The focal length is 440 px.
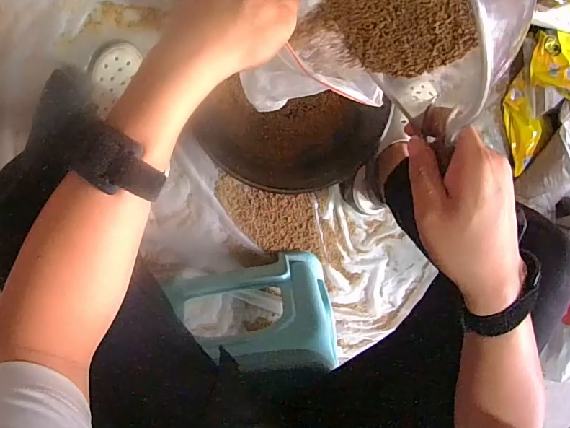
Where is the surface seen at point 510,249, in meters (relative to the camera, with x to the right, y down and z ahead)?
(0.158, 0.030, 0.278)

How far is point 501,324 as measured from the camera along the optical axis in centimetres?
28.4

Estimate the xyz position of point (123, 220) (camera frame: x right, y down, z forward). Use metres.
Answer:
(-0.098, 0.005, 0.259)

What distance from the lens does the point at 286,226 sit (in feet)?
2.704

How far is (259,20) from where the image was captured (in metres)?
0.256

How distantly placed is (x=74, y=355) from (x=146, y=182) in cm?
12.7

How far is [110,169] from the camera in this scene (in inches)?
9.34

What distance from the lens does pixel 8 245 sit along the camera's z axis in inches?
10.71

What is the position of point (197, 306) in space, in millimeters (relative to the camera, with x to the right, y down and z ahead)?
(-165, 184, 851)

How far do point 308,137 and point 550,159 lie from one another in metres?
0.524

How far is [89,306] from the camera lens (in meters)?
0.259

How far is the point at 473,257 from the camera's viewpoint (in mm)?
272

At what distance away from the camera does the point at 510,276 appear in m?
0.277

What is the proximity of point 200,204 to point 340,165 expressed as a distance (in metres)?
0.265

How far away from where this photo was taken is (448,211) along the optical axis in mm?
274
